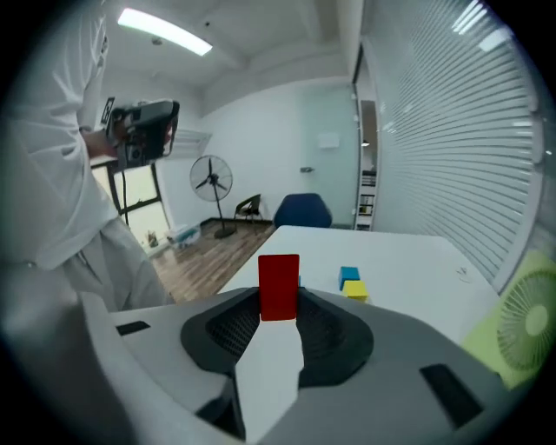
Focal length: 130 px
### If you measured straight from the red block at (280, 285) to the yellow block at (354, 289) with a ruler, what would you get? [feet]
0.4 ft

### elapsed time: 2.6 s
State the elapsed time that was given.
2.6 seconds

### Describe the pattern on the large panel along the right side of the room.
It has many thin horizontal lines, like closed slatted blinds.

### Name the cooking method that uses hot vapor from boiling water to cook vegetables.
Steaming

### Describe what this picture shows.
A wide-angle view from a gripper holding a red block in a bright room, with a white table carrying blue and yellow blocks, a standing fan, and a person at the left holding a device.

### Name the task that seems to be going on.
Picking up and moving colored blocks

